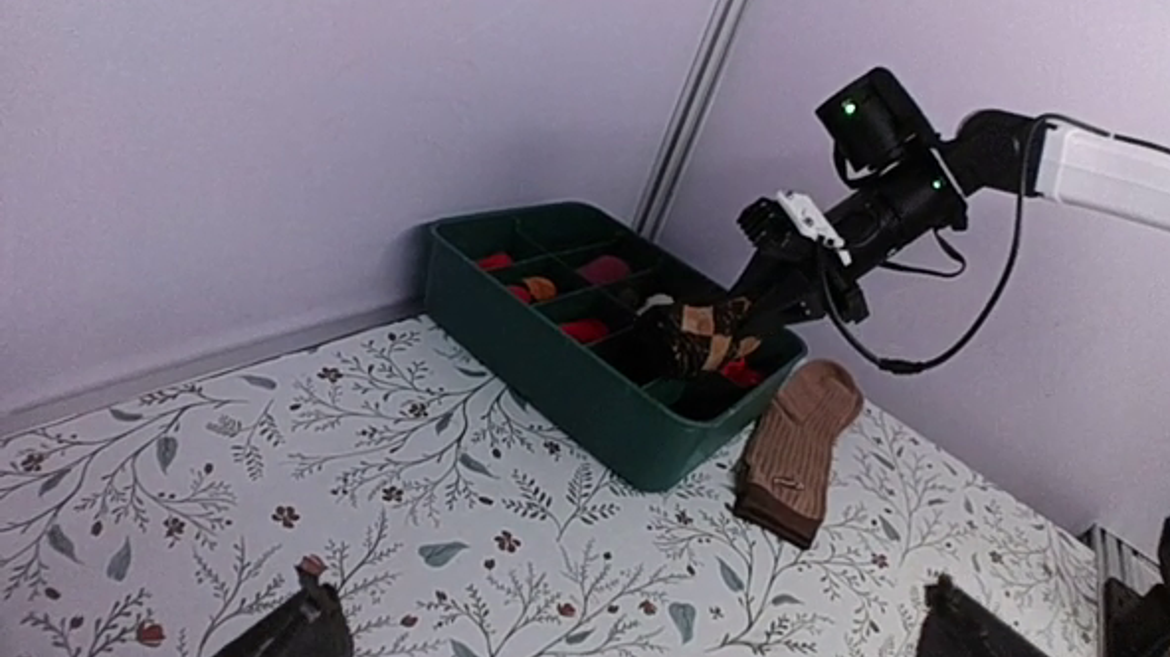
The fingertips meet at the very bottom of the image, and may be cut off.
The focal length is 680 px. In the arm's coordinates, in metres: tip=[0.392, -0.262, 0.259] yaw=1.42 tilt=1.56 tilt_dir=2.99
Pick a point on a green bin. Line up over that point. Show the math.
Green bin: pixel (630, 422)
Going straight down, the gripper lands: below the picture
Offset right in the picture ~ 0.072 m
Offset up in the picture ~ 0.334 m
Picture right, in the arm's axes = (cos(yaw), sin(yaw)) = (cos(1.42), sin(1.42)) = (0.150, 0.989)
Picture up, in the arm's axes = (-sin(yaw), cos(yaw)) = (-0.989, 0.150)
Move = offset right * picture right + offset up * picture up = 0.072 * (0.150, 0.989) + 0.334 * (-0.989, 0.150) = (-0.320, 0.121) m
Target = tip + move = (0.392, -0.262) + (-0.320, 0.121) = (0.072, -0.141) m
Length of the move = sqrt((-0.320)**2 + 0.121**2) = 0.342 m
Lined up before the move (within 0.02 m)? 0.342 >= 0.02, so no
